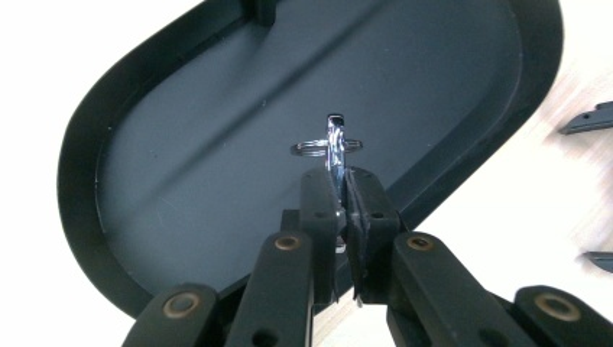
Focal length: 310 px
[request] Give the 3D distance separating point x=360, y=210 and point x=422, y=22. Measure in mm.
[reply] 173
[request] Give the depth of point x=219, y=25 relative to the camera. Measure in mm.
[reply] 181
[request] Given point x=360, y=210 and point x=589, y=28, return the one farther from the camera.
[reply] point x=589, y=28
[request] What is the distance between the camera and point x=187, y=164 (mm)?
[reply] 173
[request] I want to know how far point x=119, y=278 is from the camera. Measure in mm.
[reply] 154
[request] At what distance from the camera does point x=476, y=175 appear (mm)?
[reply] 199
